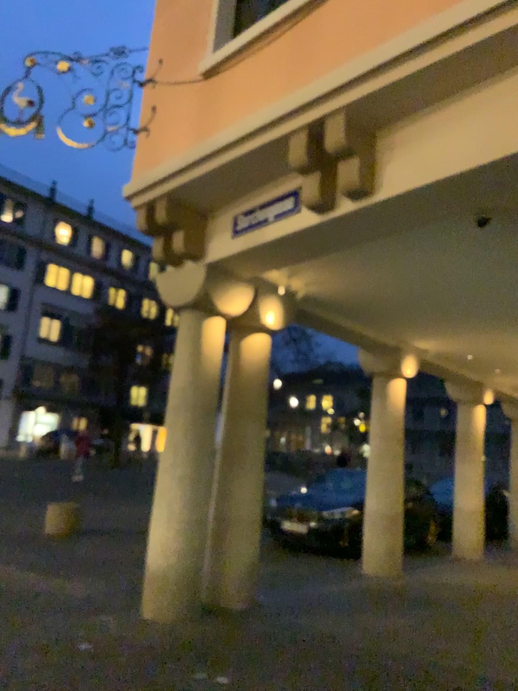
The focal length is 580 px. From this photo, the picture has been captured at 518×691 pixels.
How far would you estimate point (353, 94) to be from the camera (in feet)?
11.2

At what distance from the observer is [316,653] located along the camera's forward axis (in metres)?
4.15

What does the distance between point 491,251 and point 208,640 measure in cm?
363

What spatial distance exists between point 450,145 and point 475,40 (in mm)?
550

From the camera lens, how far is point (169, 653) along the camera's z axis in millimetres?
3961

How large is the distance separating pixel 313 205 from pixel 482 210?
109 centimetres

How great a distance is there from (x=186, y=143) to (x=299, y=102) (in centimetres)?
143

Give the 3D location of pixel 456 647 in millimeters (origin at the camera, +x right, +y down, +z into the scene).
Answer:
(1491, 2332, 4398)

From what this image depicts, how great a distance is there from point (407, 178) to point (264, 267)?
171 centimetres

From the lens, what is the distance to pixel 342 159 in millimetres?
3713

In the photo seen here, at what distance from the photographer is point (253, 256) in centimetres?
480

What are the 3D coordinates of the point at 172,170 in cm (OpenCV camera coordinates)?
(-70, -138, 481)

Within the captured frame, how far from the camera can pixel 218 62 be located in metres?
4.74

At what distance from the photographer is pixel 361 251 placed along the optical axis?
4523mm

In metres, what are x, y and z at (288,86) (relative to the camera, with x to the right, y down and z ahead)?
(0.21, -1.68, 3.90)

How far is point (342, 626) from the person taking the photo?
4773 millimetres

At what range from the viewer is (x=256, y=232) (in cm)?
460
